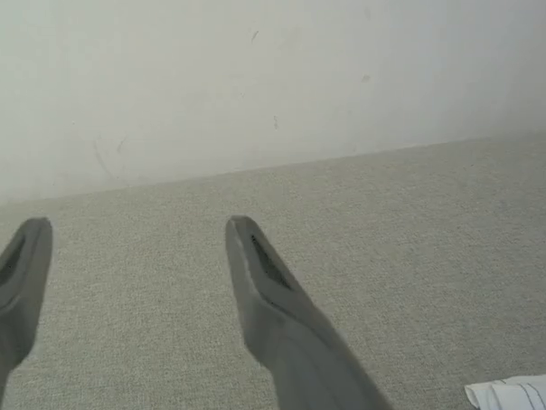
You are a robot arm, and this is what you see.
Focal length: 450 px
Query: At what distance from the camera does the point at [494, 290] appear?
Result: 357mm
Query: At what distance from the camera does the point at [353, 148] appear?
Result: 721mm
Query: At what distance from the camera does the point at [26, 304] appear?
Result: 74mm
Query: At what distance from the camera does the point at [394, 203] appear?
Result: 451mm
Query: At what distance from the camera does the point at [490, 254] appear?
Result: 388mm
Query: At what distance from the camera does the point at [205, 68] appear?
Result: 583mm
